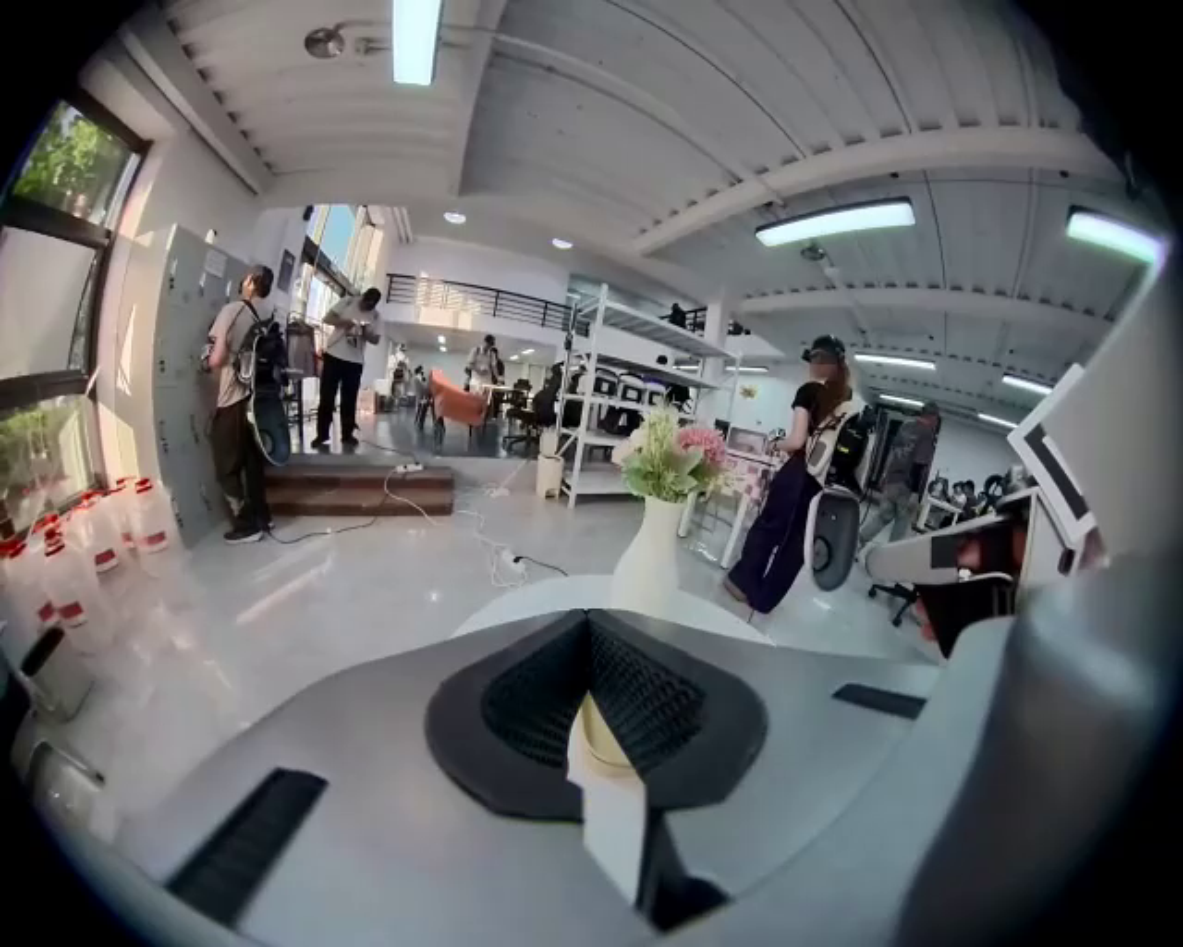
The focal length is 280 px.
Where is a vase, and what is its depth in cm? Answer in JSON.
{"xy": [647, 570], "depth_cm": 35.8}
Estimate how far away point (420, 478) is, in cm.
213.0
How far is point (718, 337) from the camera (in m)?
3.25
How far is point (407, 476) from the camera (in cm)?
209.0
